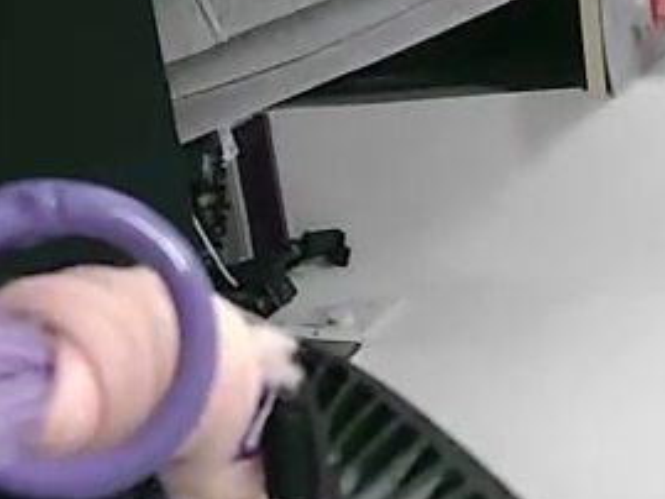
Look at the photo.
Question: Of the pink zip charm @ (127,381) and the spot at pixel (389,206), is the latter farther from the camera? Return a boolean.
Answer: True

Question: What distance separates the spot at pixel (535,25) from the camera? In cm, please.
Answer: Depth: 170.0 centimeters.

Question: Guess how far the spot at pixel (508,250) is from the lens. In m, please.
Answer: That's 1.784 meters.

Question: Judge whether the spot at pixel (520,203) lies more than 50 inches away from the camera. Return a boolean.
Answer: True

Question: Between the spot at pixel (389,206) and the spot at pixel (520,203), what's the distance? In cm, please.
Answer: Approximately 22.6 centimeters.

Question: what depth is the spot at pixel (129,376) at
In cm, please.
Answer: That's 10.5 centimeters.

